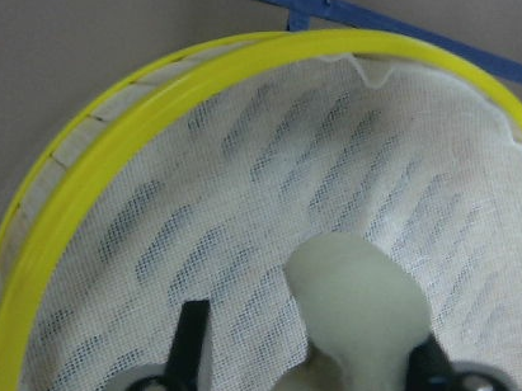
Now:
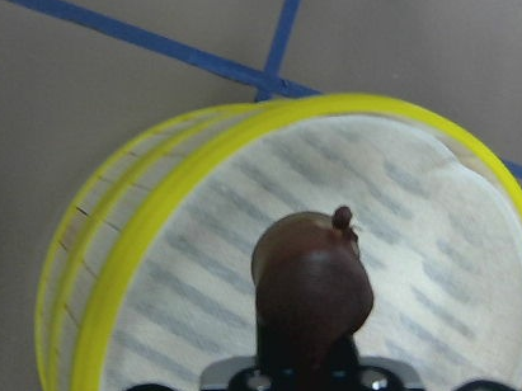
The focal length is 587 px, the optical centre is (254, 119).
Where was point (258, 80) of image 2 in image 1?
out of view
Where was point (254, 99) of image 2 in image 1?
[285, 26]
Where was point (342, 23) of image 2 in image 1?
out of view
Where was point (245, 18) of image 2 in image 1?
out of view
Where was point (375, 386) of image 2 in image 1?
on the gripper
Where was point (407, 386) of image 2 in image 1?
on the gripper
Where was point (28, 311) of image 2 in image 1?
out of view
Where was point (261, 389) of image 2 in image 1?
on the gripper
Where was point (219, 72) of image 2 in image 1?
out of view
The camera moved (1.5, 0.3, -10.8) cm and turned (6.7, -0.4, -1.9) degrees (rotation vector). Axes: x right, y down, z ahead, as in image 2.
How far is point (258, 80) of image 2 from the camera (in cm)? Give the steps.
In image 1: out of view, so can't triangulate
Estimated depth ≈ 35.2 cm
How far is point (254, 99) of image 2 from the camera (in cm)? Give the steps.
In image 1: (285, 26)
Lens distortion: small
With the camera's turn undone = (285, 26) rotated by (-6.7, 0.4, 1.9) degrees = (291, 96)
Shift in x = 291 - 254 = 37 px
Pixels from centre = 291 - 254 = 37 px
Depth = (focal length × move right - pixels from centre × move ahead) / shift = (587 × 1.5 - 37 × (-10.8)) / 37 = (880.5 - (-399.6)) / 37 = 1280.1 / 37 = 34.6 cm
